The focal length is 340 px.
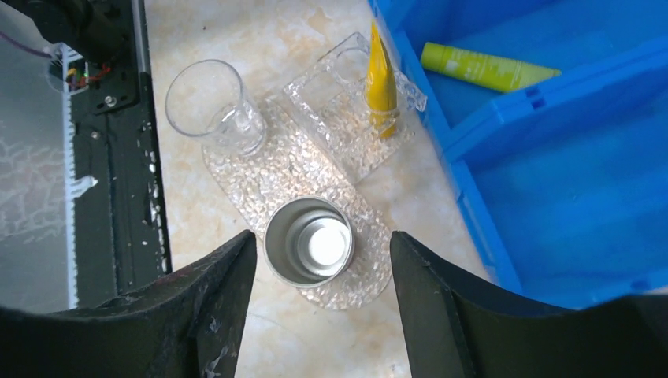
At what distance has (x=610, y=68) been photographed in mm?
254

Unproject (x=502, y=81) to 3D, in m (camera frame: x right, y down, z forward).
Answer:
(0.179, -0.117, 0.362)

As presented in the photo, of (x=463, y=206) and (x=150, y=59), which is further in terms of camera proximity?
(x=150, y=59)

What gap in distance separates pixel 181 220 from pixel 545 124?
0.397 m

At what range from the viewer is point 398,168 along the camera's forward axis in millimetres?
379

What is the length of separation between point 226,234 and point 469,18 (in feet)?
1.196

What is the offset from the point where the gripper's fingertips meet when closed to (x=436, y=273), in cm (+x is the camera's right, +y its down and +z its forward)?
(3.2, 0.3, -5.4)

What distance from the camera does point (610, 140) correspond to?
13.54 inches

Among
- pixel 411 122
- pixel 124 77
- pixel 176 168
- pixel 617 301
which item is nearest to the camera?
pixel 617 301

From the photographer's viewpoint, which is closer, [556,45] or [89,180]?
[556,45]

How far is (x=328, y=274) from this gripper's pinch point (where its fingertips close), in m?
0.204

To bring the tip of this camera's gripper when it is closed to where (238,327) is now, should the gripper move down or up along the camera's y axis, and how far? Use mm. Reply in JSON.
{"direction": "down", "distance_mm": 27}

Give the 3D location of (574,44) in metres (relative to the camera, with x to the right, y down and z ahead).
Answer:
(0.268, -0.164, 0.375)

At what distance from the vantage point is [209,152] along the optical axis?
424 mm

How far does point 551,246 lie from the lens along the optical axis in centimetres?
33.2

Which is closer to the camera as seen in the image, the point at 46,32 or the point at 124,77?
the point at 46,32

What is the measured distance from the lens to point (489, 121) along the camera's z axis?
0.268m

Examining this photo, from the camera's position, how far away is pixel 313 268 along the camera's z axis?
0.348 m

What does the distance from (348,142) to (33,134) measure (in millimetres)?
446

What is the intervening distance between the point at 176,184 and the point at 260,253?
0.143 m

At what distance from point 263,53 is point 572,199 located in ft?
1.301

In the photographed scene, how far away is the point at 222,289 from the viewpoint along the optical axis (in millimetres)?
100

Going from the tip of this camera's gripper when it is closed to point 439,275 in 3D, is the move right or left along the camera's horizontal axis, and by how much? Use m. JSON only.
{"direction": "right", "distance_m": 0.033}

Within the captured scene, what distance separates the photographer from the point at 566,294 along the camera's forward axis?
23.8cm

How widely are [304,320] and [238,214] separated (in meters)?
0.141

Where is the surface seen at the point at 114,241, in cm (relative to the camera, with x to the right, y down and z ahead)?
(-27.0, 6.1, 41.4)

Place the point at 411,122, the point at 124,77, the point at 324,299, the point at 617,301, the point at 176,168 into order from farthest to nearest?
1. the point at 124,77
2. the point at 176,168
3. the point at 411,122
4. the point at 324,299
5. the point at 617,301
